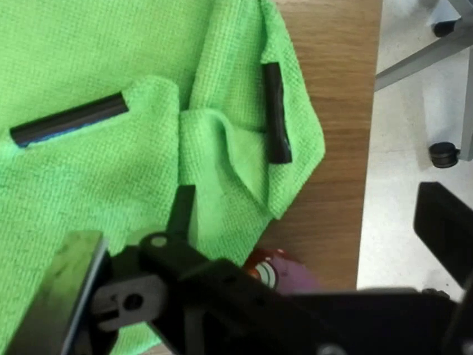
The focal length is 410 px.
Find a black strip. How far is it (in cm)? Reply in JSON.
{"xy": [42, 129], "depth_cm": 18.5}
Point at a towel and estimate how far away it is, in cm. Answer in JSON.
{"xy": [29, 33], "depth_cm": 18.1}
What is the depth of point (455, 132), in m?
1.104
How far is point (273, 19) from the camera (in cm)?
19.9
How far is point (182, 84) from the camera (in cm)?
20.3
